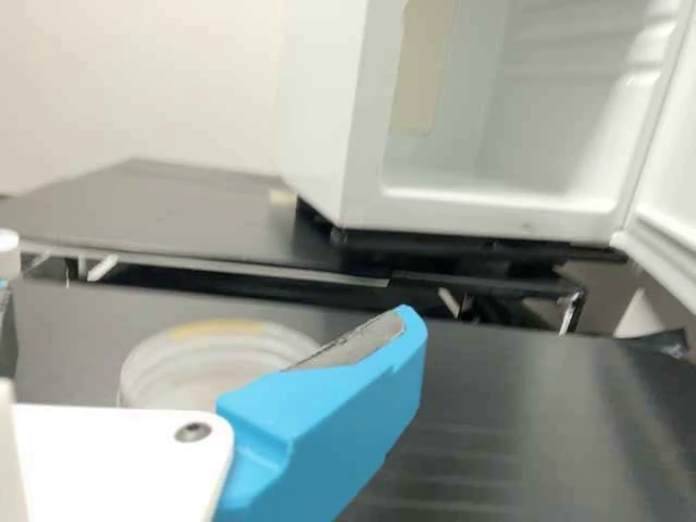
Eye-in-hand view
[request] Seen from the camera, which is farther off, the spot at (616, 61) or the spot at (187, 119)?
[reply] The spot at (187, 119)
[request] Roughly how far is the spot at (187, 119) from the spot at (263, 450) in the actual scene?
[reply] 1.000 m
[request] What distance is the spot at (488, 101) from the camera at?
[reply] 0.658 m
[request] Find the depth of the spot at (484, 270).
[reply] 0.470 m
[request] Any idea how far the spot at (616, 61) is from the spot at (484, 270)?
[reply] 0.228 m
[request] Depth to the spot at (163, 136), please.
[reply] 0.977 m
